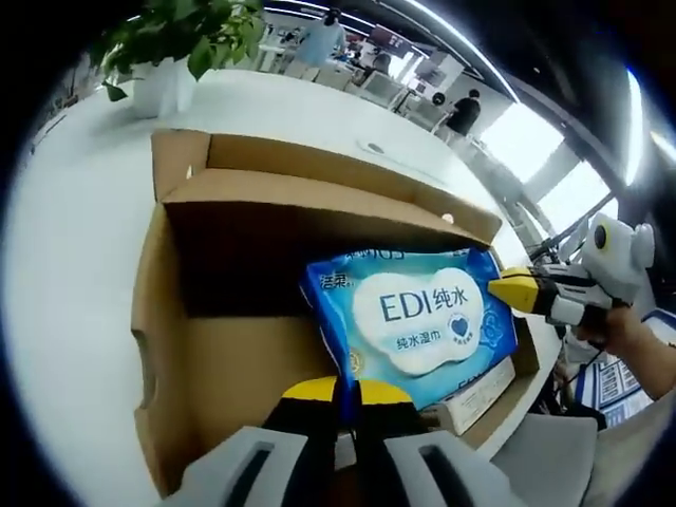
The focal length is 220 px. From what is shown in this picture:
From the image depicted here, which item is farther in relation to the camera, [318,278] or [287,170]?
[287,170]

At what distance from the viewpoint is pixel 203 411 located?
0.101 meters

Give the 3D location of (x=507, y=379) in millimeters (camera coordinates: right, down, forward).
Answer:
(152, 100, 155)

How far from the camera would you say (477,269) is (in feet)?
0.573

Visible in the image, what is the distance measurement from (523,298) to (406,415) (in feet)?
0.487

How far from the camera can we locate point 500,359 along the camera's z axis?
146 mm

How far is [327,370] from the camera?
0.158 m

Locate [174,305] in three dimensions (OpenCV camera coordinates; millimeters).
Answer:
(-96, 17, 95)

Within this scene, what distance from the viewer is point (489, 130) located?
10.976ft

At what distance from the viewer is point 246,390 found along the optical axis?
0.124 m

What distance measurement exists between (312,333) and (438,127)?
3400mm

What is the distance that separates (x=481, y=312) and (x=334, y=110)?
60.9 cm

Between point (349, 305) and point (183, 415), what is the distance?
114mm

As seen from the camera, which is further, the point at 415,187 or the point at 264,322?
the point at 415,187

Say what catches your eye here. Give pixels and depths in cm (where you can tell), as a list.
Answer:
- white carton (481,393): 13.2 cm
- potted plant (174,49)
- brown cardboard shoe box (227,349): 13.3 cm

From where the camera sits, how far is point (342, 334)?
0.114 m

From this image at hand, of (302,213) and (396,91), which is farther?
(396,91)

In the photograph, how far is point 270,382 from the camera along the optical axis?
13.4 centimetres
